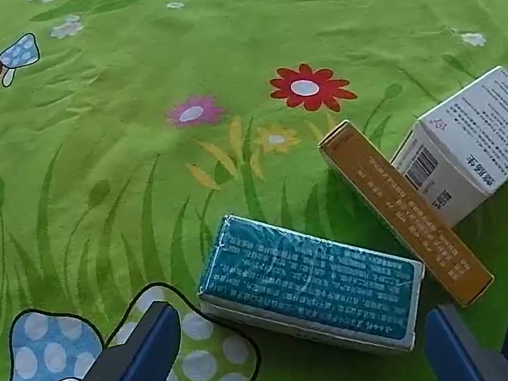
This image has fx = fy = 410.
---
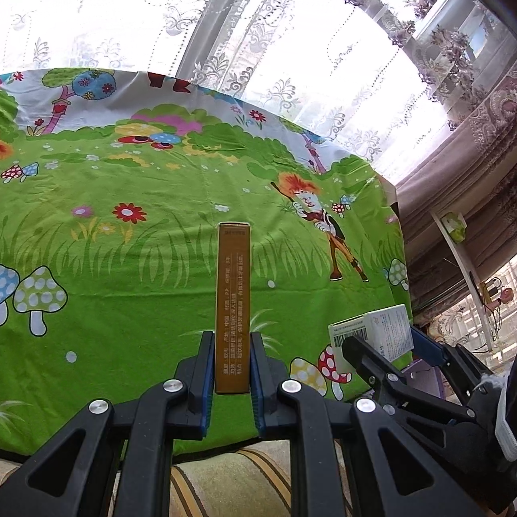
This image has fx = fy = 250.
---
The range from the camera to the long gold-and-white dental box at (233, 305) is 10.6 centimeters.
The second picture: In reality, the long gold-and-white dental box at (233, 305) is 1.5 centimeters wide.
